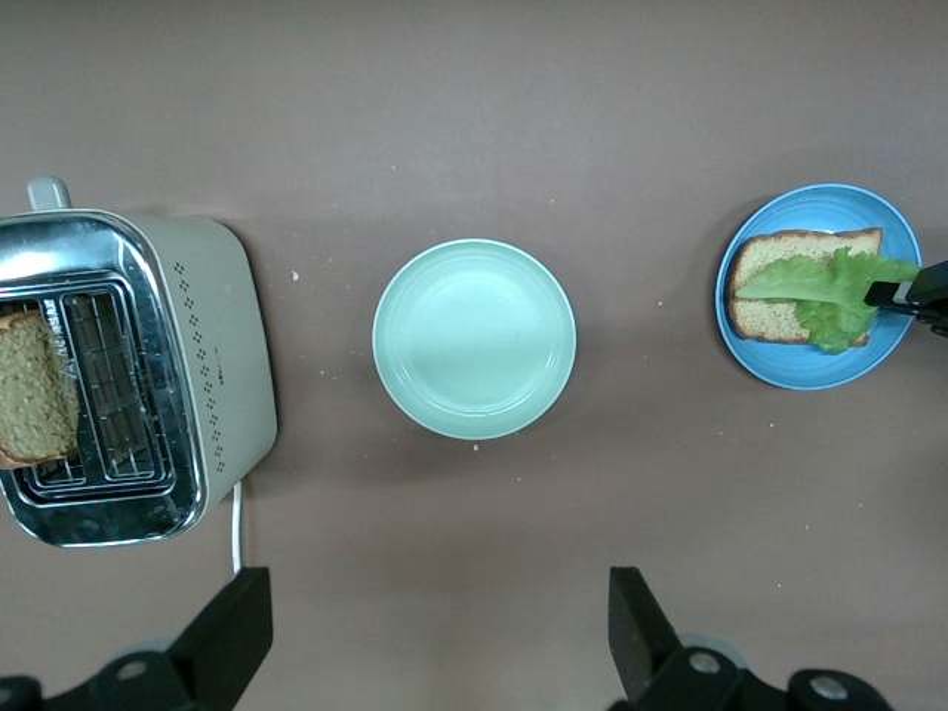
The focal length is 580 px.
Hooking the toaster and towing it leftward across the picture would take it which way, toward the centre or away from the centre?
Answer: away from the centre
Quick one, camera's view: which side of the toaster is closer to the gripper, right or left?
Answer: right
